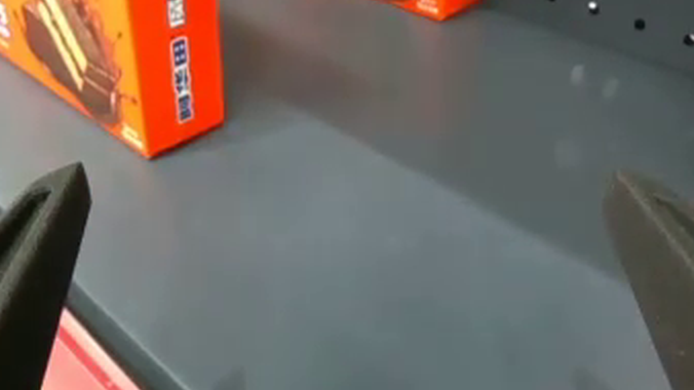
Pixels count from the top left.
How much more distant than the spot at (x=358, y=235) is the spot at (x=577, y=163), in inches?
about 1.7 inches
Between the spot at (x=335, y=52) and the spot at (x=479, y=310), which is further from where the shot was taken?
the spot at (x=335, y=52)
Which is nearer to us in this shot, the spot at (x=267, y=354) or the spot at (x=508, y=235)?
the spot at (x=267, y=354)
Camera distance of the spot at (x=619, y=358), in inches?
about 9.2 inches
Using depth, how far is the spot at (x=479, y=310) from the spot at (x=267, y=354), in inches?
about 3.1 inches
